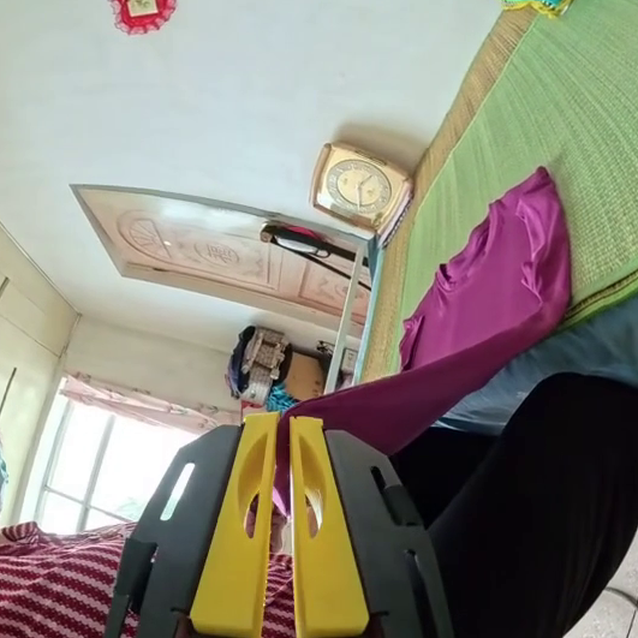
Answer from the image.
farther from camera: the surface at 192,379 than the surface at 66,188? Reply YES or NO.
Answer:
YES
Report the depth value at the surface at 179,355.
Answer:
2.50 m
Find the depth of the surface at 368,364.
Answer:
0.89 m
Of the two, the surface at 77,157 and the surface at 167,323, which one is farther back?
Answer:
The surface at 167,323
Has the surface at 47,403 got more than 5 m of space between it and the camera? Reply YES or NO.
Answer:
NO
